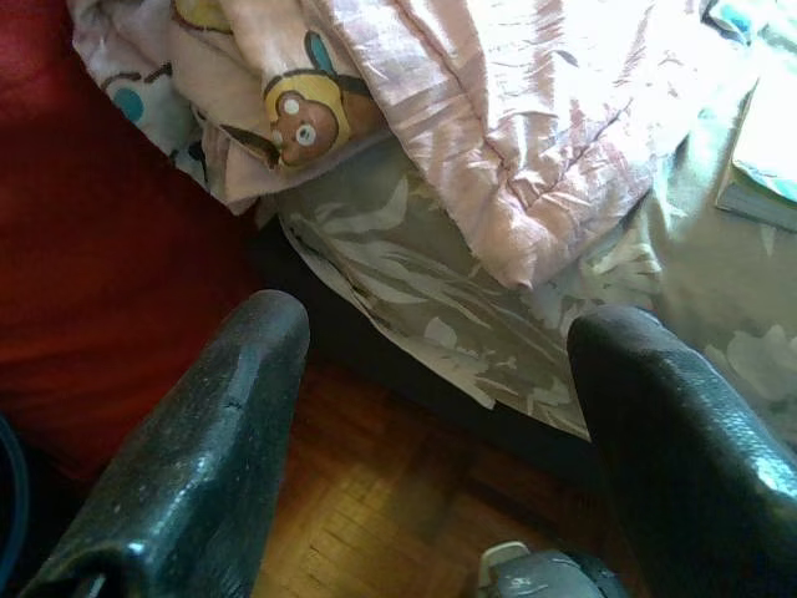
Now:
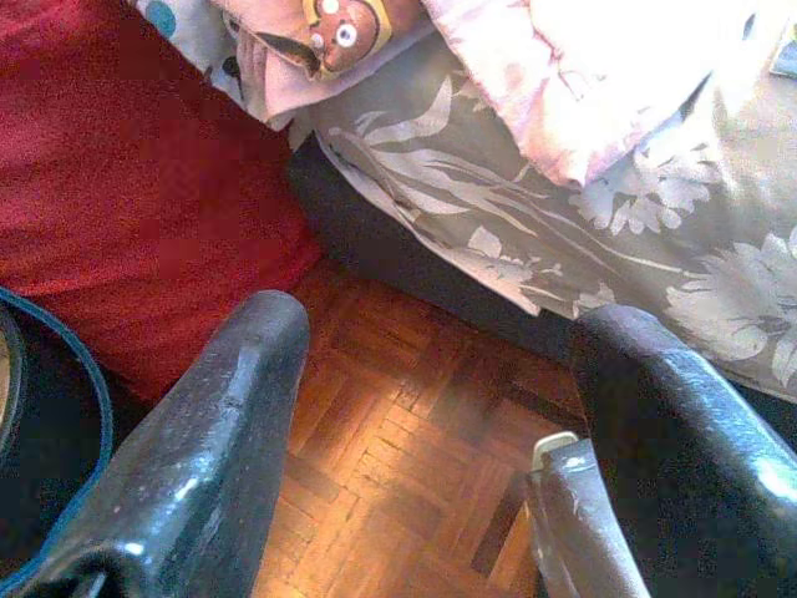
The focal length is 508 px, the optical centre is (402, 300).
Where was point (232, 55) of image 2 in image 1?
[197, 141]
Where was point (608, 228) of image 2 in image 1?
[557, 328]
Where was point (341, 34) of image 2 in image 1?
[301, 133]
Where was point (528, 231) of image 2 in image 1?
[483, 324]
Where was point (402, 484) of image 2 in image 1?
[349, 585]
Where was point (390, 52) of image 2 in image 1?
[349, 152]
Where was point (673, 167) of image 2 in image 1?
[615, 276]
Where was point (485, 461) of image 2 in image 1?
[437, 561]
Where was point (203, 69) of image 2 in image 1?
[168, 152]
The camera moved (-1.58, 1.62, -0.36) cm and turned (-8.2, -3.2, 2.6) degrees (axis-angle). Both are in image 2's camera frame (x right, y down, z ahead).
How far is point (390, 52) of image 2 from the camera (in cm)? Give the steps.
In image 1: (349, 152)
Lens distortion: small
Corrected for the turn = (349, 152) rotated by (8.2, 3.2, -2.6) degrees = (367, 72)
Shift in x = 367 − 390 = -23 px
Pixels from centre = 367 − 402 = -35 px
Depth = (focal length × move right − pixels from centre × move ahead) ÷ shift = (508 × (-1.58) − (-35) × (-0.36)) ÷ (-23) = (-802.64 − 12.6) ÷ (-23) = -815.24 ÷ (-23) = 35.4 cm
